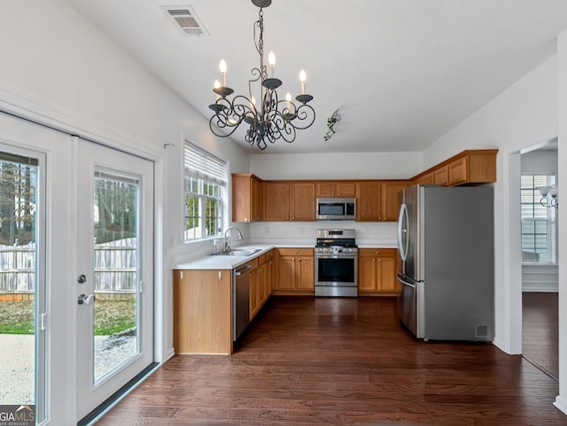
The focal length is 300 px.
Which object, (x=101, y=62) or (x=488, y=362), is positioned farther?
(x=488, y=362)

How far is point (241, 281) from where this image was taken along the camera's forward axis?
3.49 metres

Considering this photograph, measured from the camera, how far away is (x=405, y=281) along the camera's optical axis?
3.88 metres

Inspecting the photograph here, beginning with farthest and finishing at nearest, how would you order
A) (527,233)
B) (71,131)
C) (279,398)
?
(527,233), (279,398), (71,131)

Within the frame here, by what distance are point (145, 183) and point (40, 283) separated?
125 centimetres

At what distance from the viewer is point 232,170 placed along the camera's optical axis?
522 cm

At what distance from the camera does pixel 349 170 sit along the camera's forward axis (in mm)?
6167

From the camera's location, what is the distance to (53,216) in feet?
6.17

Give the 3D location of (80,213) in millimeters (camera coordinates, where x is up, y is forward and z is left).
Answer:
(-7, 2081, 1375)

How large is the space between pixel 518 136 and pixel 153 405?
4.04 metres

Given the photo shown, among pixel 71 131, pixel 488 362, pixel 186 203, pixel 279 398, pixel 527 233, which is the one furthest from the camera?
pixel 527 233

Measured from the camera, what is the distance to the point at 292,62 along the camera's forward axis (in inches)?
103

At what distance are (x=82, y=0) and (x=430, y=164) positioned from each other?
535 cm

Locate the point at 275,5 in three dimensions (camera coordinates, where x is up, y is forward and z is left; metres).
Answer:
(1.31, 1.91, 0.05)

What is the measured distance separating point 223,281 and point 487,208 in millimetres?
3060

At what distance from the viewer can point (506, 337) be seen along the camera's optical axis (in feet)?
10.3

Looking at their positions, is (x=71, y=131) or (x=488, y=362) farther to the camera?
(x=488, y=362)

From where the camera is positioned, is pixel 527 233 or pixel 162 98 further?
pixel 527 233

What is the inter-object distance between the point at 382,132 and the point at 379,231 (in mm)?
2200

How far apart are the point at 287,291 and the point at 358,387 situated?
10.5 feet

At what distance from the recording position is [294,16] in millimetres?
2022

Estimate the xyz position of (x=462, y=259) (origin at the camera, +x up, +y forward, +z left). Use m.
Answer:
(-0.54, 3.43, -2.07)

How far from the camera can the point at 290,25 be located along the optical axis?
2117 mm
